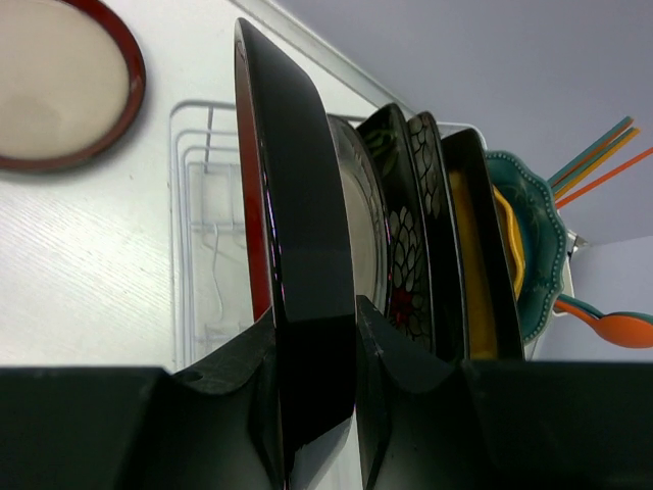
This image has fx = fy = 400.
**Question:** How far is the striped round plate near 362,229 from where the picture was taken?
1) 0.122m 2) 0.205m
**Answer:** 2

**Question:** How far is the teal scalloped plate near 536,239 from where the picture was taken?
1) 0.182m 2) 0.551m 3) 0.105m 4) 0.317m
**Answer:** 4

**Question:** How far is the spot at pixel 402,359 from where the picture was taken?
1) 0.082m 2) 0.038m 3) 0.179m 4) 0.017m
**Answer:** 1

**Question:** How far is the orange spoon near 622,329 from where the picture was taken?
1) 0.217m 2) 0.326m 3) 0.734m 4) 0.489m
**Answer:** 2

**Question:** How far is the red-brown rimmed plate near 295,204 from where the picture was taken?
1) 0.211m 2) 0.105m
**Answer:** 2

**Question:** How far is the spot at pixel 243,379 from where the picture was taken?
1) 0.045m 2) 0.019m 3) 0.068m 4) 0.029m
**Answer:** 3

